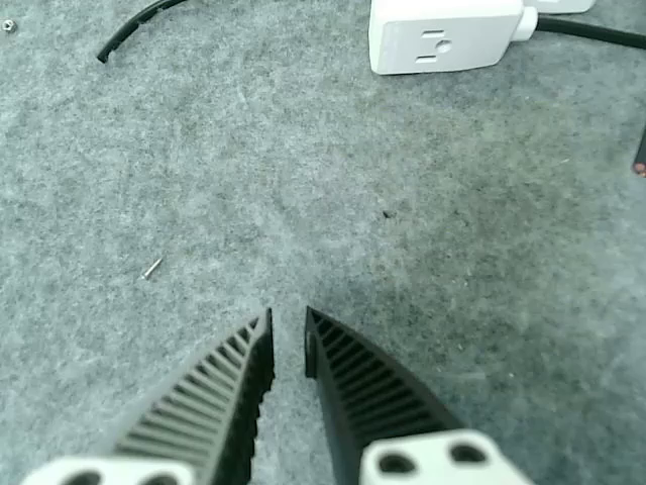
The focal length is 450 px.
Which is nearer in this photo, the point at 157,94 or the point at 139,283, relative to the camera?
the point at 139,283

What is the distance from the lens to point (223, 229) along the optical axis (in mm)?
170

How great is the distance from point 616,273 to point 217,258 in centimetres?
13.5

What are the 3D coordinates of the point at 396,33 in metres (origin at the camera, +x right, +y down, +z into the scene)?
(0.026, -0.072, 0.158)

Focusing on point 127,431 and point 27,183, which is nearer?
point 127,431

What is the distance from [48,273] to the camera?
17.5cm

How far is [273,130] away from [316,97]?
0.071 ft

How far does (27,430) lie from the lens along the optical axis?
0.159m

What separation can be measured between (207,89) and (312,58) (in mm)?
45

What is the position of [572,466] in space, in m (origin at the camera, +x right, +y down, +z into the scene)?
(0.074, 0.066, 0.134)

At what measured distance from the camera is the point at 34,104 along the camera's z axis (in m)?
0.198

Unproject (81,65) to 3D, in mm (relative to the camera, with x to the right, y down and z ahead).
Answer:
(-106, -78, 201)

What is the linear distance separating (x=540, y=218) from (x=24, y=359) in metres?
0.190

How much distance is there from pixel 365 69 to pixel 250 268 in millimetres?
90

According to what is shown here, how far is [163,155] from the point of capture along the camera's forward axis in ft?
0.599

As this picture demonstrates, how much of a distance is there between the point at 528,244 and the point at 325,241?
0.069 m

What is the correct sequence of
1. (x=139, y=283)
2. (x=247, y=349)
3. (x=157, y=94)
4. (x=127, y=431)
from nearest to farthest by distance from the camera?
(x=127, y=431) → (x=247, y=349) → (x=139, y=283) → (x=157, y=94)

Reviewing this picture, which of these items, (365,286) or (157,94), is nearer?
(365,286)

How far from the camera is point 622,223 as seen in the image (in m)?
0.152

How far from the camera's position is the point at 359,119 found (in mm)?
175

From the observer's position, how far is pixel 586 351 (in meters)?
0.142

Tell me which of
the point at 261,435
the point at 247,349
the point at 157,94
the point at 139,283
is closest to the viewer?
the point at 247,349

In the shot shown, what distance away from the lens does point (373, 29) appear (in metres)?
0.167
